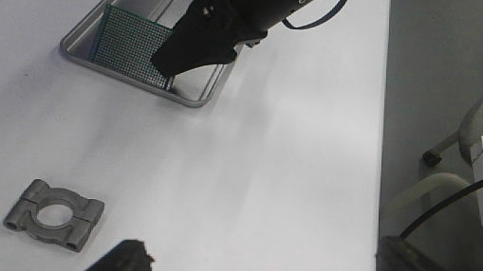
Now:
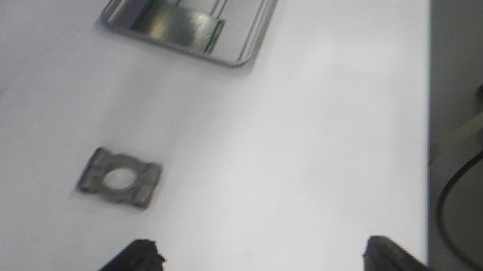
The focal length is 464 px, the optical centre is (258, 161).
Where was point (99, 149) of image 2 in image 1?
[36, 180]
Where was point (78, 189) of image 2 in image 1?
[5, 223]
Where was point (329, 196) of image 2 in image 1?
[283, 248]
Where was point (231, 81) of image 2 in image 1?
[188, 122]
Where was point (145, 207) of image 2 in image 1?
[80, 248]
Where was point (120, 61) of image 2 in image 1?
[72, 89]
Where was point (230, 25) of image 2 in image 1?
hidden
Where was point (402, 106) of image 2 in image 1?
[359, 162]
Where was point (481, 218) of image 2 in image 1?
out of view
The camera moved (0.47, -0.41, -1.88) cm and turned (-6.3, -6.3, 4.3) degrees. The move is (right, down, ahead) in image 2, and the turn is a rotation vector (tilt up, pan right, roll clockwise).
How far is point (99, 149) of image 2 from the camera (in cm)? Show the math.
Match in image 1: (36, 180)
Lens distortion: small
Without the rotation = (36, 180) rotated by (6.3, 6.3, -4.3) degrees = (96, 143)
Disparity in y = 143 - 149 = -6 px, too small to triangulate
Estimated depth ~ 35.9 cm
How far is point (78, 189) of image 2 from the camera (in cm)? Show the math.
Match in image 1: (5, 223)
Lens distortion: small
Without the rotation = (5, 223) rotated by (6.3, 6.3, -4.3) degrees = (73, 186)
Disparity in x = 73 - 78 = -5 px, too small to triangulate
Estimated depth ~ 34.7 cm
